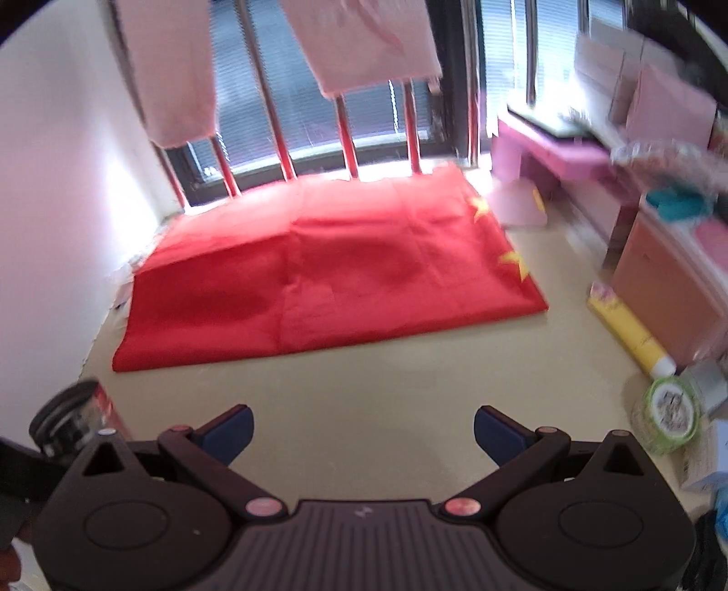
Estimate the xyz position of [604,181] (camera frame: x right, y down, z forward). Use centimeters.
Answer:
(37.4, -22.7, 40.1)

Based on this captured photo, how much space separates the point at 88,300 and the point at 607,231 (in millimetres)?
924

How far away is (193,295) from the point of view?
0.480 meters

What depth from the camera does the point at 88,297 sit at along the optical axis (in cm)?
49.4

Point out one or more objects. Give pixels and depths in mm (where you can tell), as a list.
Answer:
- pink desk [569,150]: 404 mm
- red flag [319,273]: 477 mm
- green-lidded jar [669,418]
- yellow box [628,332]: 329 mm
- beige floor [364,378]: 372 mm

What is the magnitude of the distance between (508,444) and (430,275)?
0.369 m

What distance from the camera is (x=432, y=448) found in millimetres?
308

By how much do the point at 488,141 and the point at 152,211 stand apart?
2.769ft

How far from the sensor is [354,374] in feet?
1.240

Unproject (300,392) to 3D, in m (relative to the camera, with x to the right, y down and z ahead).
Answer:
(-0.075, 0.075, 0.372)

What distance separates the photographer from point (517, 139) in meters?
0.499

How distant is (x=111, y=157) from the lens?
1.765 ft

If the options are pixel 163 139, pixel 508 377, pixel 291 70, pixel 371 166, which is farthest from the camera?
pixel 371 166

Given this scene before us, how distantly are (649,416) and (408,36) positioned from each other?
1.929ft

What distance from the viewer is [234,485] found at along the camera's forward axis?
0.203ft

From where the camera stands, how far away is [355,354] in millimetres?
396

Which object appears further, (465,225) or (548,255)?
(465,225)

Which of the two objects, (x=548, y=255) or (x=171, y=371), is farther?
(x=548, y=255)
